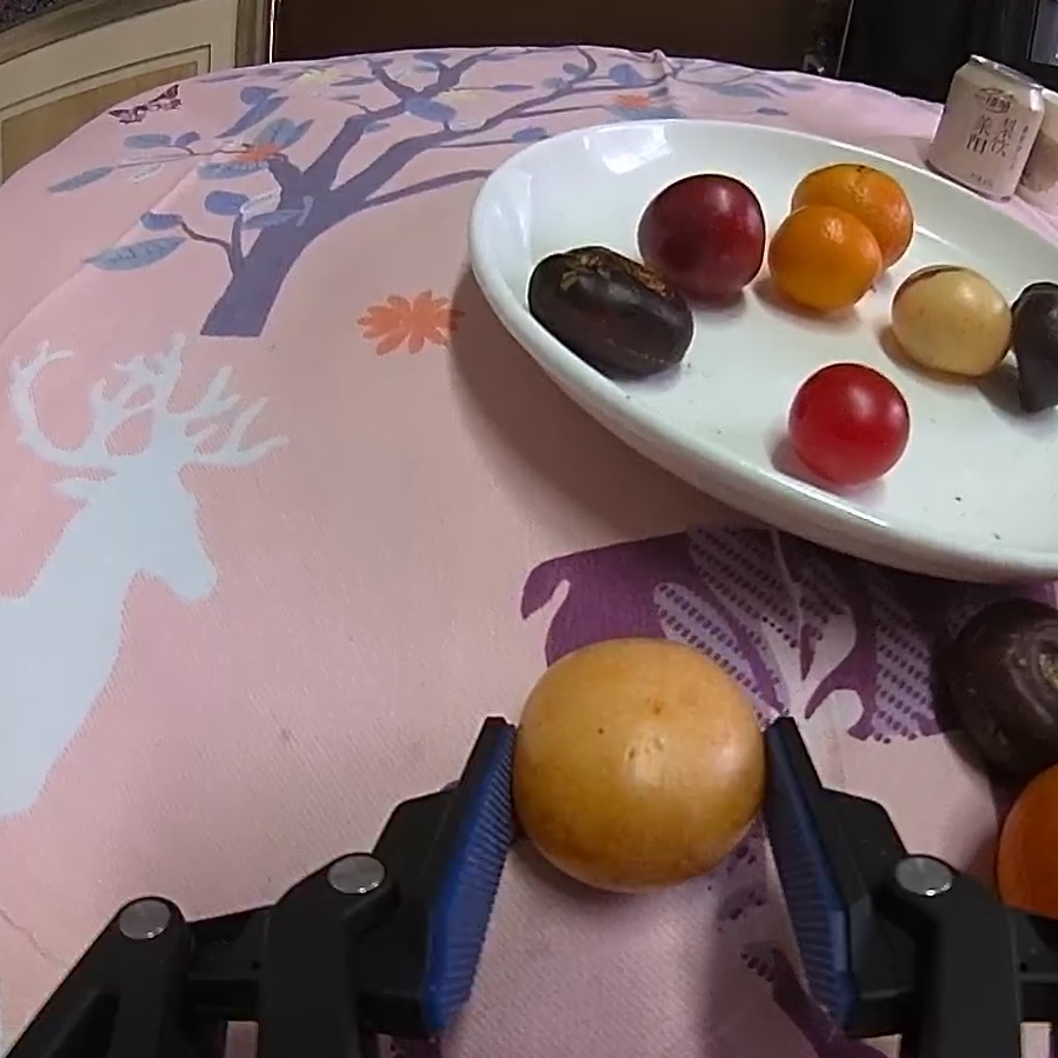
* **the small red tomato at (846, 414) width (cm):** 2.8
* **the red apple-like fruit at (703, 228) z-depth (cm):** 19.8
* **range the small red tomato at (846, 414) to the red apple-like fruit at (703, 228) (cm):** 8.1
